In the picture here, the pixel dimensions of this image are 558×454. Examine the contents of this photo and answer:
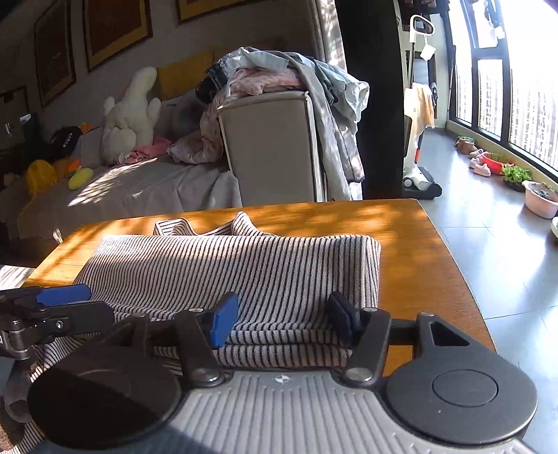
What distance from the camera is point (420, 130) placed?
1.246 metres

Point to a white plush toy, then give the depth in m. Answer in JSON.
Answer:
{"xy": [130, 115], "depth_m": 1.154}

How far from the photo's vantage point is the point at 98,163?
1.397 m

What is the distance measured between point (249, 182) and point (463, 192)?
1493 millimetres

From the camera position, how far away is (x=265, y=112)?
23.85 inches

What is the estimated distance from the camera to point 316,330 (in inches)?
5.18

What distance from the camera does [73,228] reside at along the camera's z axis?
3.170ft

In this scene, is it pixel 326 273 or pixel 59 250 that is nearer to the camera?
pixel 326 273

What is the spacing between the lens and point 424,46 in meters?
1.009

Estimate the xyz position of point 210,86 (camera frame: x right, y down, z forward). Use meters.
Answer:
(-0.213, -0.447, 0.662)

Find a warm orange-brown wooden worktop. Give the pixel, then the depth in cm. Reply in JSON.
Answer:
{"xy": [412, 244], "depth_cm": 23.3}

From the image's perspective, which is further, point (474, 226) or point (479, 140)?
point (479, 140)

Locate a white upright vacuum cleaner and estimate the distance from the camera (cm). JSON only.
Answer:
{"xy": [413, 106], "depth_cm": 116.4}

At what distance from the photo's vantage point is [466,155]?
2041 millimetres

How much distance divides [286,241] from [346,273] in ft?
0.153

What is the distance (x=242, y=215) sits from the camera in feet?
0.795

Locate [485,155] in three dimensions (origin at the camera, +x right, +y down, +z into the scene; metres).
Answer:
(1.846, -0.737, 1.736)

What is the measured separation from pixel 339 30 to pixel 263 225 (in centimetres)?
95.5

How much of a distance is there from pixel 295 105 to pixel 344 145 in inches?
13.45

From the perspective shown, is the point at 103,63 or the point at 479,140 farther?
the point at 479,140

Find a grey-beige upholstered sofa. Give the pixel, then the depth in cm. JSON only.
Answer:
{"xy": [272, 147], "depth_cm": 65.1}
